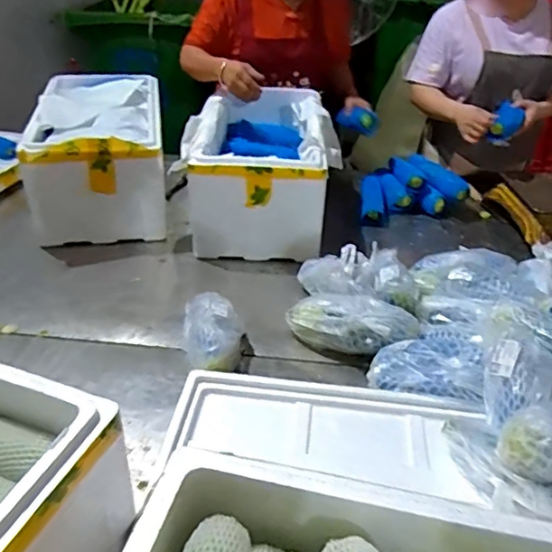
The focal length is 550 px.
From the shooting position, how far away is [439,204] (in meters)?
1.412

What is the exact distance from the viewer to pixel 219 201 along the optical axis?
1178 mm

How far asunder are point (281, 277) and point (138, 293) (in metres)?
0.299

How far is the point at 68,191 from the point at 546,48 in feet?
4.153

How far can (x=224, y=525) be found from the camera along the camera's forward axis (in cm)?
49.3

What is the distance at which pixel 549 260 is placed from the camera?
1.116m

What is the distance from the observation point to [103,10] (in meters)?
2.572

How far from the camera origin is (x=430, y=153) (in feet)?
5.368

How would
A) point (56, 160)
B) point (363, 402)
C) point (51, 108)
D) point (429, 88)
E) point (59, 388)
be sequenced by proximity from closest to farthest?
point (59, 388) < point (363, 402) < point (56, 160) < point (51, 108) < point (429, 88)

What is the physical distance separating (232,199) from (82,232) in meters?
0.368

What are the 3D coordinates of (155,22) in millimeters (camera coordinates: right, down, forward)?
(-504, -1067, 2316)

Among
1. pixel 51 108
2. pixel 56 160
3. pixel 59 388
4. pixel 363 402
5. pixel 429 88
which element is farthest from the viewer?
pixel 429 88

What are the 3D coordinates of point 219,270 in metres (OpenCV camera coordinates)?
(-0.126, -0.012, 1.231)

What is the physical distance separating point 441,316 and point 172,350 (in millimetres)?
496

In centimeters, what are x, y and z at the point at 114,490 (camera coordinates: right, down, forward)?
(-17.5, 23.3, 61.2)

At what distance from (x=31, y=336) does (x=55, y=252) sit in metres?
0.269

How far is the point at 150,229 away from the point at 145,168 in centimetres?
16.4

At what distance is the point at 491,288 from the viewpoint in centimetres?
99.1

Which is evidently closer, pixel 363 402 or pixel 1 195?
pixel 363 402

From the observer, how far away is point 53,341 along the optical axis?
1024 millimetres

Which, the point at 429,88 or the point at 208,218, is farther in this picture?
the point at 429,88

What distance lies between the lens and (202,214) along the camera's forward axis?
1.202m

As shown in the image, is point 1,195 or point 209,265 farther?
point 1,195
